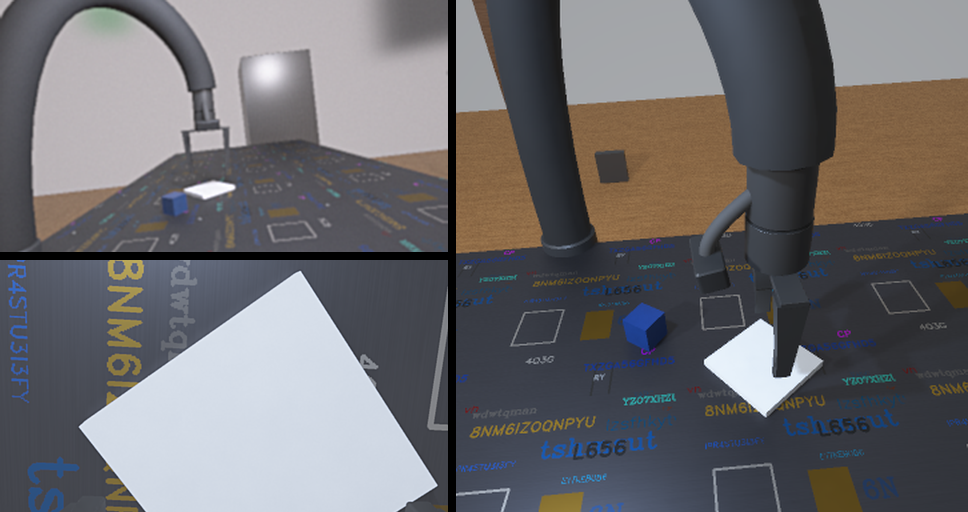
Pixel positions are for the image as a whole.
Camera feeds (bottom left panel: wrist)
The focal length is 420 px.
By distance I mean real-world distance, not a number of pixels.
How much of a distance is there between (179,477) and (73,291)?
0.261 feet

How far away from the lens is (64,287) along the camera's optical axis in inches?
6.05

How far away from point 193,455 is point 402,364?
0.087 meters

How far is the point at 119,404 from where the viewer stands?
0.153 m

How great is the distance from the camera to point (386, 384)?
0.164 m

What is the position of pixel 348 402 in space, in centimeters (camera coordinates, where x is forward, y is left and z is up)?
(15.6, -4.6, -0.6)

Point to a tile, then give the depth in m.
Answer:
(262, 424), 0.156 m

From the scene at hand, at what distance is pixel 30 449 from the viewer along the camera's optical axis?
6.47 inches

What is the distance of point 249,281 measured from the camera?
6.12 inches

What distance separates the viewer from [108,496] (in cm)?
16.9

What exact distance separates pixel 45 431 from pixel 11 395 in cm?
1.9

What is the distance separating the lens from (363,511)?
0.537 feet

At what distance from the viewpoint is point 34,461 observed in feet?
0.542

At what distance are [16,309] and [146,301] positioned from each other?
4.8cm

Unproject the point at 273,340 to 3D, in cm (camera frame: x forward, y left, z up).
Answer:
(15.1, -1.8, 1.6)
